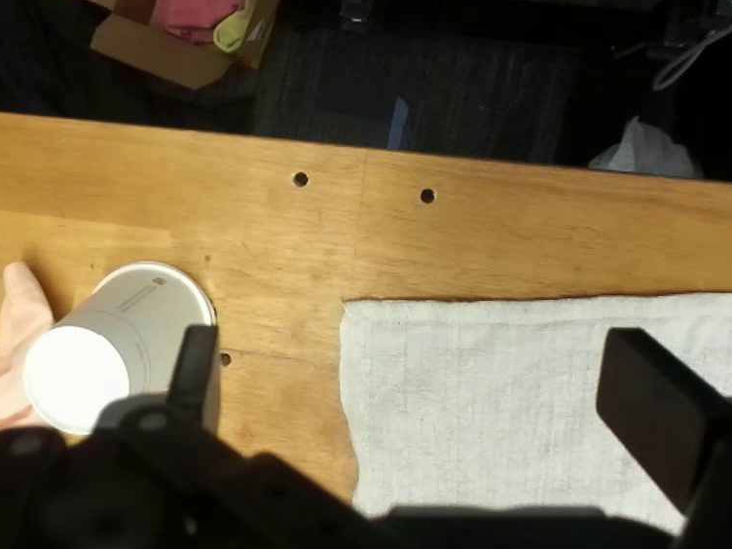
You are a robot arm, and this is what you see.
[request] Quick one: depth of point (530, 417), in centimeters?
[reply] 47.8
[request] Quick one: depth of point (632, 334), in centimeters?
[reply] 16.0
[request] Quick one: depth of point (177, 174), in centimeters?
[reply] 46.9
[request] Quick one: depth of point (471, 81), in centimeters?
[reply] 126.5
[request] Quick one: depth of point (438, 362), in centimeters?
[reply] 47.7
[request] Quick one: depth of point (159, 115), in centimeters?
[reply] 125.6
